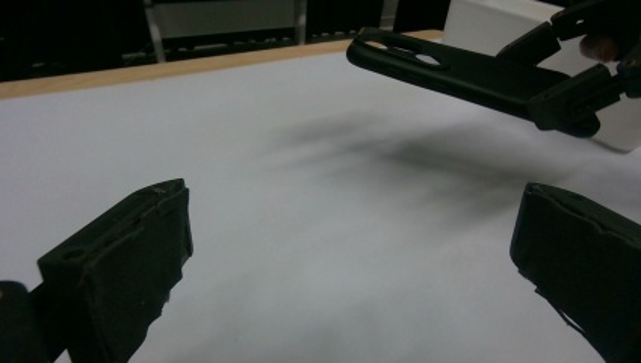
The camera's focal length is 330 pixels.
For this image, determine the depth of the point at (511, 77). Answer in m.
That's 0.224 metres.
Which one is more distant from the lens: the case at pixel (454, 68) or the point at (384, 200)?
The point at (384, 200) is deeper.
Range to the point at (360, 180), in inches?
I'd estimate 10.7 inches.
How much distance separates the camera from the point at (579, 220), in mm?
It's roughly 70 millimetres from the lens.
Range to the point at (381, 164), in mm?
I'd estimate 292 millimetres.
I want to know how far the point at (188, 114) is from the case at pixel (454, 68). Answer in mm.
It's about 249 millimetres.
